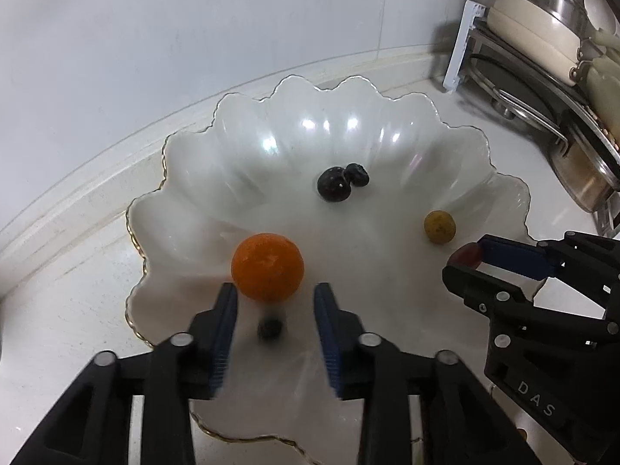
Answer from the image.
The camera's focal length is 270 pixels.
> Suppose the blueberry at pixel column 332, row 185 stays put and the yellow-green fruit at pixel column 440, row 228 gets nudged toward it. Seen from the camera, does the yellow-green fruit at pixel column 440, row 228 slide left or right?
Left.
> If a vertical line swept across the image from right to left, which would it hit last: the blueberry or the yellow-green fruit at pixel column 440, row 228?
The blueberry.
